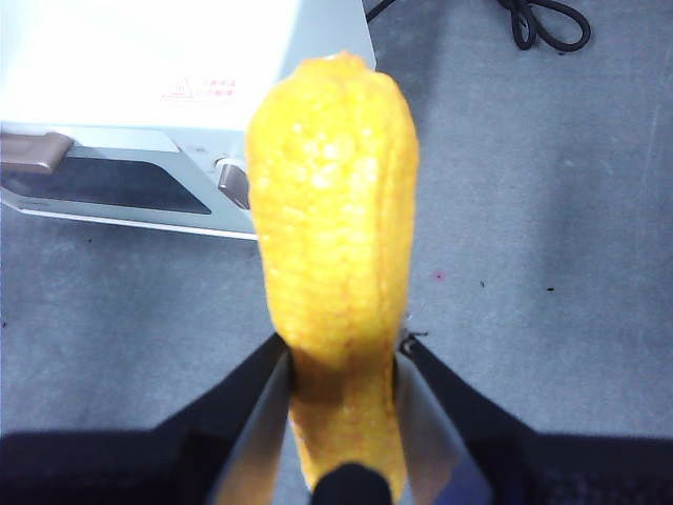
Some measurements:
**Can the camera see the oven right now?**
Yes

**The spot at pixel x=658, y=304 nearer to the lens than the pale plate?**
Not found

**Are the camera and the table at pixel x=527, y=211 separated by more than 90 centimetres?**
No

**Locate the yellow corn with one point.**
x=331, y=211

